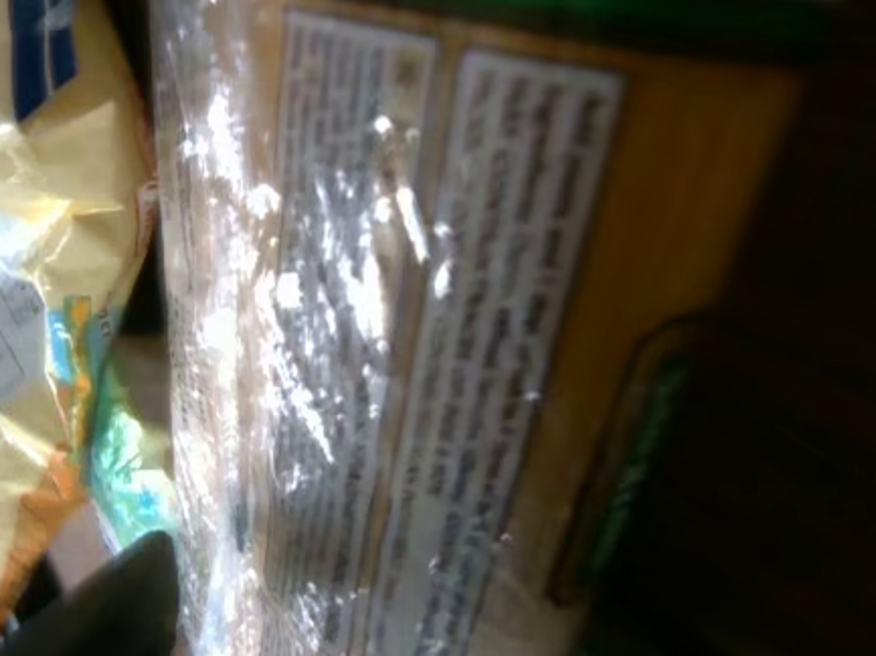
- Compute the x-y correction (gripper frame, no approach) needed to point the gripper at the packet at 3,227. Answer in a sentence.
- Translate 7.5 centimeters left and 3.4 centimeters up.
